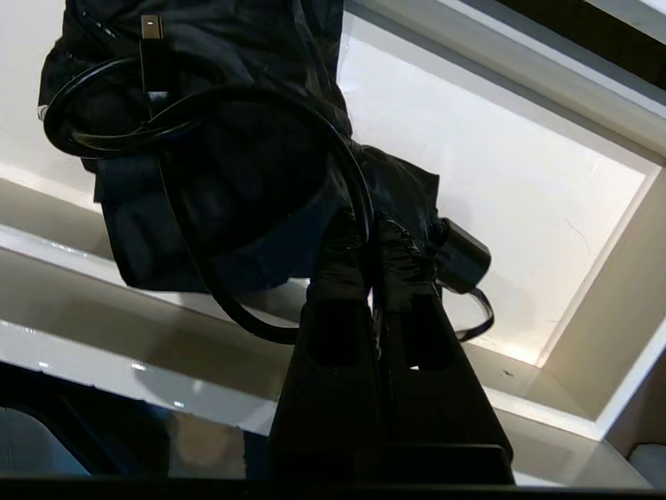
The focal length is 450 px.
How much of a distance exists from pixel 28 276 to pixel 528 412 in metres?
0.295

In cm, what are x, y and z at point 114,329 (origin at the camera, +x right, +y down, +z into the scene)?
(-10.1, 3.7, 20.5)

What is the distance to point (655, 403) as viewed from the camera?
0.705m

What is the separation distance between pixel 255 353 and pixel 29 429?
9.96 inches

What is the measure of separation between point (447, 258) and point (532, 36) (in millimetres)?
128

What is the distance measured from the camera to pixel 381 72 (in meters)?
0.259

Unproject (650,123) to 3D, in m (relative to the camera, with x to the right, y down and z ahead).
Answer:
(0.172, -0.069, 0.244)

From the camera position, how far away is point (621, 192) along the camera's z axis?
0.298m

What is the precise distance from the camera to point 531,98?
0.892 ft

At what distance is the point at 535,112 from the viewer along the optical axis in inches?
10.82

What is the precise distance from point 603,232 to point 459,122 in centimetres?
13.1

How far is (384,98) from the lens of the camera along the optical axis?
0.864 feet

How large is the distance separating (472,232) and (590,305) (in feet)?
0.342

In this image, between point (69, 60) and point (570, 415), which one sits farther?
point (570, 415)

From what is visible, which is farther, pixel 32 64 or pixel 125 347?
pixel 32 64

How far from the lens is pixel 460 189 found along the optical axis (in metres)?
0.288

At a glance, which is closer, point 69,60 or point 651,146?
point 69,60

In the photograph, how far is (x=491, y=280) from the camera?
1.033ft

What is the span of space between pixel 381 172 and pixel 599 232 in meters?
0.174

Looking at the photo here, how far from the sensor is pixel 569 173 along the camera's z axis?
0.291 metres

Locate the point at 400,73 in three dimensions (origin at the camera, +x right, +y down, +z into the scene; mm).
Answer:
(39, -102, 260)
